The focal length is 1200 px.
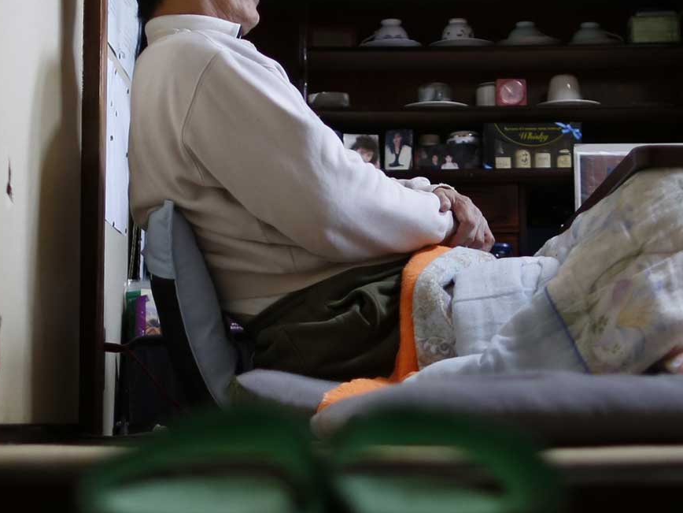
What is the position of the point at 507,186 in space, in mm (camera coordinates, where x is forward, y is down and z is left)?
(3366, -195, -463)

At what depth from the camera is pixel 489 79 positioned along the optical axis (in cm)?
355

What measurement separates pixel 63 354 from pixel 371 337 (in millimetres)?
678

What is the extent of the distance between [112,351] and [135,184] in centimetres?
54

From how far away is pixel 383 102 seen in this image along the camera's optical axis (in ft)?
11.8

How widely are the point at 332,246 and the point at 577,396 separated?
766 mm

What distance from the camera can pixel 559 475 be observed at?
1.67ft

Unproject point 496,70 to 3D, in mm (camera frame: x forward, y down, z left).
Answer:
(3528, -543, -450)

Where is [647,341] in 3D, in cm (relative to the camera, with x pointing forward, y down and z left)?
(140, 10, -35)

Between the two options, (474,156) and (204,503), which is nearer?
(204,503)

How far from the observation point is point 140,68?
6.62 feet

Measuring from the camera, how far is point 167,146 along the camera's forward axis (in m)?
1.96

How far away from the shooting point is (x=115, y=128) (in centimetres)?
260

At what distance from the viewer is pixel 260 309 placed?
76.1 inches

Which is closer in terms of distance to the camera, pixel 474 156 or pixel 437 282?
pixel 437 282

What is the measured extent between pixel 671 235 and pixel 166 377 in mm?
1400

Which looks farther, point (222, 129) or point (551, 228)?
point (551, 228)

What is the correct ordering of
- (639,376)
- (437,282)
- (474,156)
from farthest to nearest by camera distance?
(474,156), (437,282), (639,376)

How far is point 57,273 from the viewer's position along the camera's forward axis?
2094 mm

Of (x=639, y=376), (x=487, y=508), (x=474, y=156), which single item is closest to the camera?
(x=487, y=508)

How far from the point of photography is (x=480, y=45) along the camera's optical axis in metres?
3.35

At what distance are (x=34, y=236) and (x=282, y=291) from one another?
1.36 ft

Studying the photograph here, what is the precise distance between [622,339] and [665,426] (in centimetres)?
34
